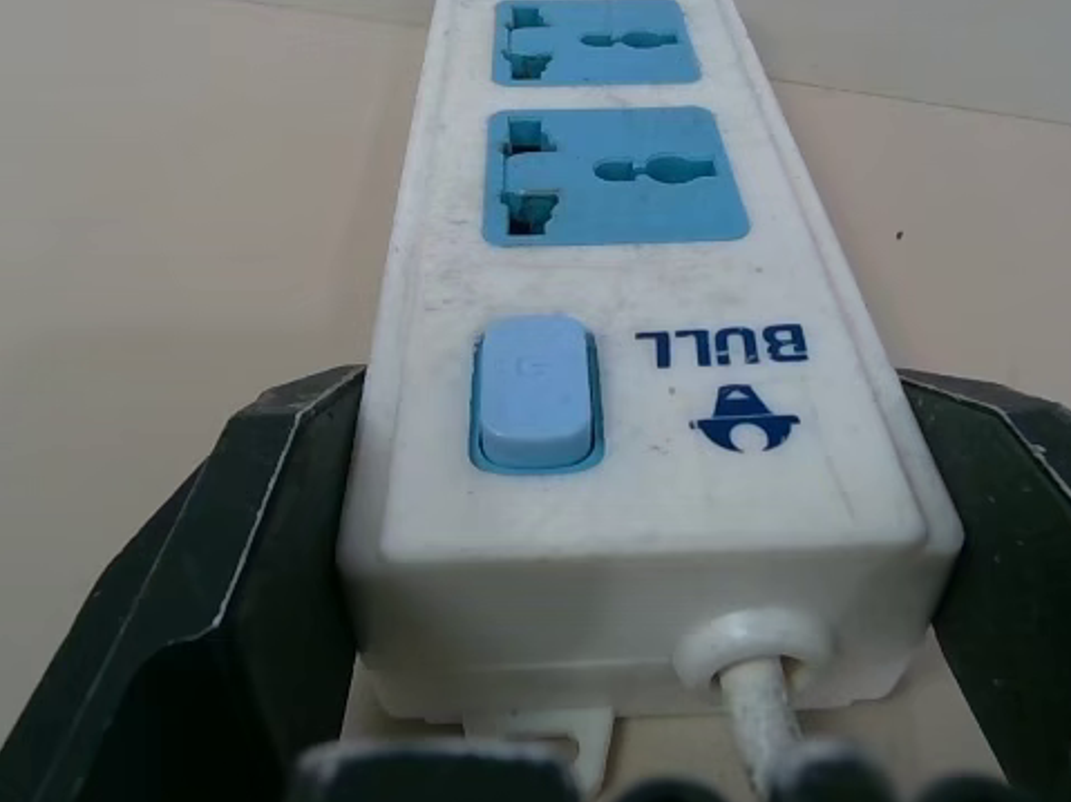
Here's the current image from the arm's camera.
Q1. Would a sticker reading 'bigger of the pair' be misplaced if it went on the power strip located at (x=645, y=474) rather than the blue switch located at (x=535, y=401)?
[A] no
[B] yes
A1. [A] no

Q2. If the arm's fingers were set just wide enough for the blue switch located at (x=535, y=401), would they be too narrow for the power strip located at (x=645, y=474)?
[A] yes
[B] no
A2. [A] yes

